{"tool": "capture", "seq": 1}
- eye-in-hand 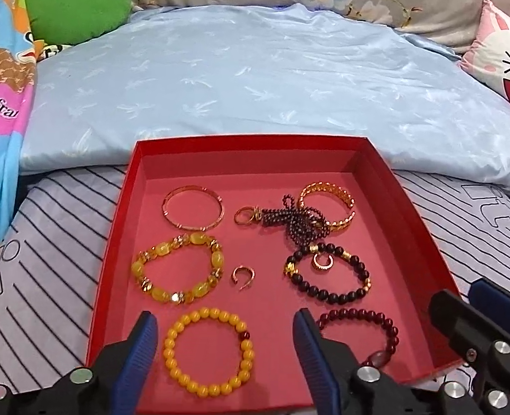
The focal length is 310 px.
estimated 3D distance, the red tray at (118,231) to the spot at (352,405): 197 millimeters
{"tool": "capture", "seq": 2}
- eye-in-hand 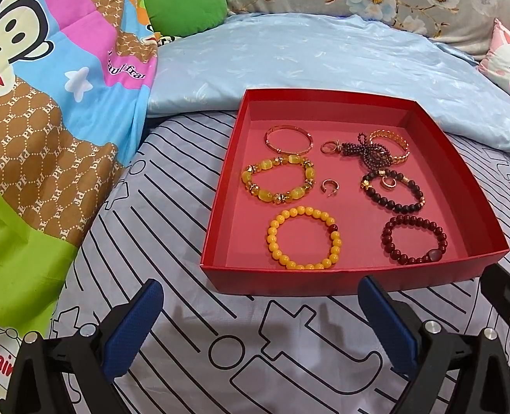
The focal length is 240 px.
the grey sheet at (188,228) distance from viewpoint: 211 millimeters
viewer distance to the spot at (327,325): 148 millimeters
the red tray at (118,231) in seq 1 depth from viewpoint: 211 millimeters
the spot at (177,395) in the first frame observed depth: 163 millimeters
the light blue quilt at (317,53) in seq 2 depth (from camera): 407 millimeters
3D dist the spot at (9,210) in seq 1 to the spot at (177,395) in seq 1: 281 millimeters
